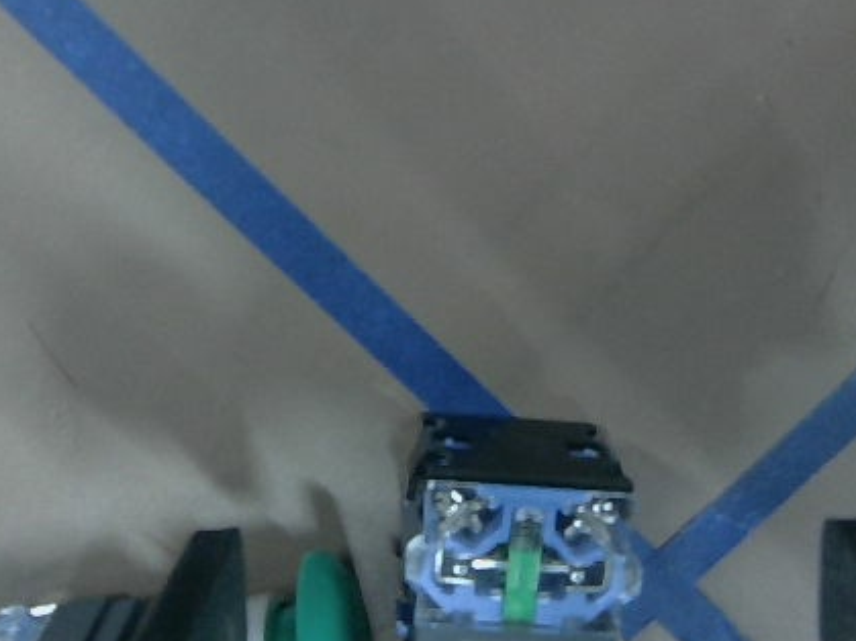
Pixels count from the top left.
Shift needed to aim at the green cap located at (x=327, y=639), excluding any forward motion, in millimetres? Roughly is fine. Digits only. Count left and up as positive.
(32, -11)
